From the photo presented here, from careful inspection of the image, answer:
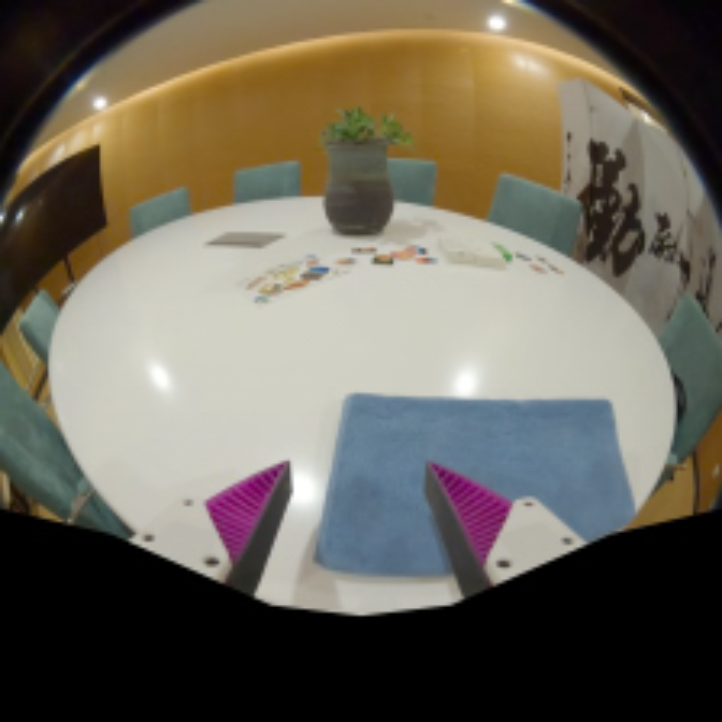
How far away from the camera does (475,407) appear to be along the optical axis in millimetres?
278

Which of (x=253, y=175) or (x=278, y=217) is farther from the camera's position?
(x=253, y=175)

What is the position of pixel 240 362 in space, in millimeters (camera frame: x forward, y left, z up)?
(360, 165, -3)

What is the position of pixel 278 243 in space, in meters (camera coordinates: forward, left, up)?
(0.728, 0.234, 0.330)

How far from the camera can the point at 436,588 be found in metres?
0.161

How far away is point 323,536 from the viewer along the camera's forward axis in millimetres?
182

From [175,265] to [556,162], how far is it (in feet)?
9.482

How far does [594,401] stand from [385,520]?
0.945 ft

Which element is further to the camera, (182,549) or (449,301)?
(449,301)

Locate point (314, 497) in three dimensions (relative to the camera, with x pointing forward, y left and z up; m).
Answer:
(0.228, 0.042, -0.123)

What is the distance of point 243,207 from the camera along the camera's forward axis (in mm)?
1297

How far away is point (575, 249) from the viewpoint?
3.716ft

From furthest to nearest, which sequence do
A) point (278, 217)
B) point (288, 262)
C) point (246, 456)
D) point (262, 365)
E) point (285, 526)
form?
1. point (278, 217)
2. point (288, 262)
3. point (262, 365)
4. point (246, 456)
5. point (285, 526)

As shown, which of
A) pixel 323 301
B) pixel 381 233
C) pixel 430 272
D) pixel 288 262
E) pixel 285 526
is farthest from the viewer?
pixel 381 233

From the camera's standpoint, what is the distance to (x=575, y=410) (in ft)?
0.844

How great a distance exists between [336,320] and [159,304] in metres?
0.435

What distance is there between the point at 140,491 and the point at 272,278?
469 millimetres

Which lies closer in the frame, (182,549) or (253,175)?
(182,549)

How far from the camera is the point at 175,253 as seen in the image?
79.8 cm

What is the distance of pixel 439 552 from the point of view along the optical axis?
169mm

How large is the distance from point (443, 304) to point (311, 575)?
433 mm

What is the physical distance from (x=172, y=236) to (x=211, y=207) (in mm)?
1945

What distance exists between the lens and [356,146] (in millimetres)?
561
